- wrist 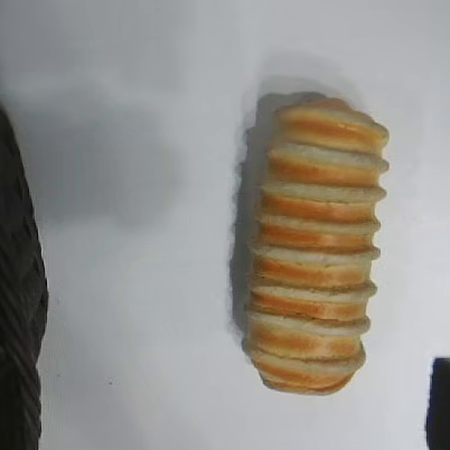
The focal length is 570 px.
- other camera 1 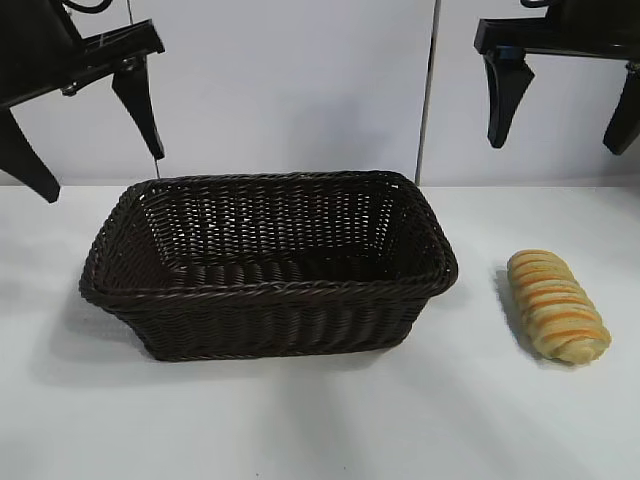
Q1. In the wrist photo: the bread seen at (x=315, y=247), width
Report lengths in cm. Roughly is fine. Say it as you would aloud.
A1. Six centimetres.

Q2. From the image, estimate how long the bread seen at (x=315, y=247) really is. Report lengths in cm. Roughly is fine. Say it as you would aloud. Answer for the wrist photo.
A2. Fourteen centimetres.

